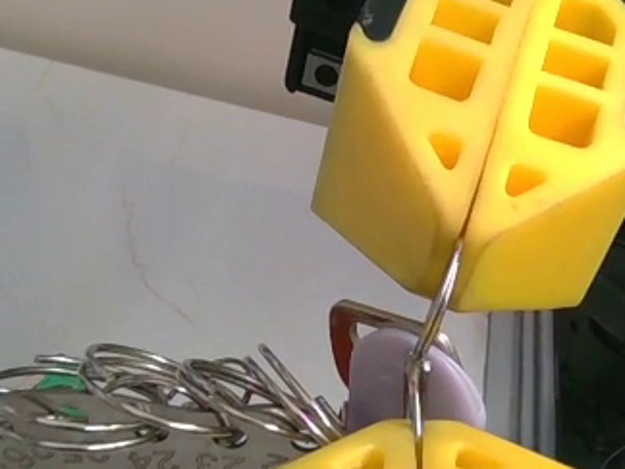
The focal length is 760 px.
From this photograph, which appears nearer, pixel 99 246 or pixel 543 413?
pixel 543 413

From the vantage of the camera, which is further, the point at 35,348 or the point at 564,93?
the point at 35,348

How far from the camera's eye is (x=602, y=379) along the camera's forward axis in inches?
20.49

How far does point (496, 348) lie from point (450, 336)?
38mm

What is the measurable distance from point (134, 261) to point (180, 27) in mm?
313

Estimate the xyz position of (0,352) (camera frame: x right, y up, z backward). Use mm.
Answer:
(-206, -78, -543)

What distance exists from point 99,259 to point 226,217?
4.47 inches

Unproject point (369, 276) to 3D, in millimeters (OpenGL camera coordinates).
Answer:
(49, -35, -640)

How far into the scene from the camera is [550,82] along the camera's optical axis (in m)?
0.111

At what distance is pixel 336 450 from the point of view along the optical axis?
0.277ft

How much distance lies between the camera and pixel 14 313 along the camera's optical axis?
570mm

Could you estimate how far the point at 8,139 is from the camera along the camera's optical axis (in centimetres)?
73.0

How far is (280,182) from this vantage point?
2.396ft

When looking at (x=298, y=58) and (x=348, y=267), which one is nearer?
(x=298, y=58)

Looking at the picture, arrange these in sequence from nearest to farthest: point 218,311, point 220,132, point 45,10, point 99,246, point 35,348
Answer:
point 35,348
point 218,311
point 99,246
point 220,132
point 45,10

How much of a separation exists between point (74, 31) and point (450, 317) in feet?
1.746

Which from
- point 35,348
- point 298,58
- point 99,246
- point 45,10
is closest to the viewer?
point 298,58

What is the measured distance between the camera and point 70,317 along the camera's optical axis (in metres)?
0.573

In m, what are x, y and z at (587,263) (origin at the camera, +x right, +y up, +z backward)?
(0.042, -0.005, -0.113)

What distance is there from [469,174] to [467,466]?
3.9cm

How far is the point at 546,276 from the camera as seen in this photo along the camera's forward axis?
10.9 cm

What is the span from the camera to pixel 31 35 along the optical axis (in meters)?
0.877

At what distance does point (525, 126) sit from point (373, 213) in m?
0.025
